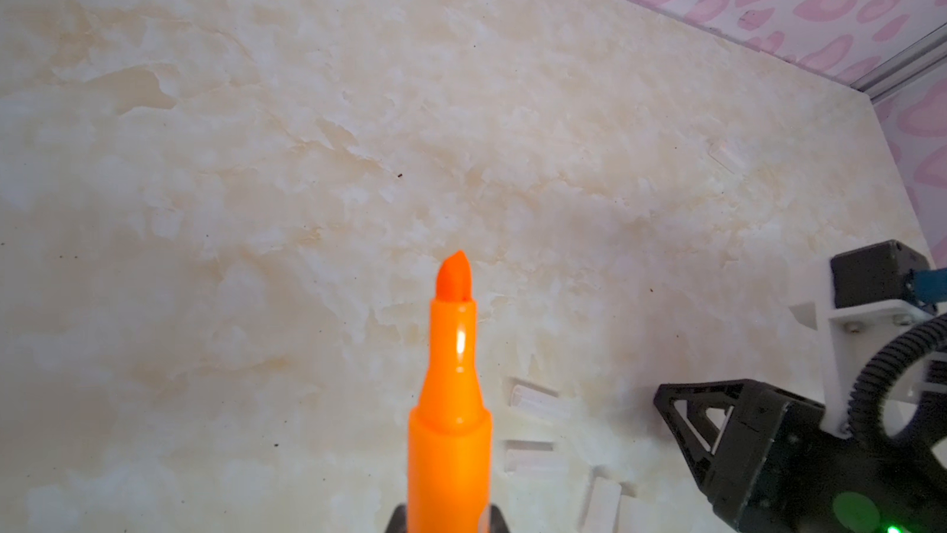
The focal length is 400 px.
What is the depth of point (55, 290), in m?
0.190
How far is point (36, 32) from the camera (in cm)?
22.0
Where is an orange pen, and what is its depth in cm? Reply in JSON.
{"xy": [448, 423], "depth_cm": 6.4}
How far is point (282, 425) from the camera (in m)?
0.207
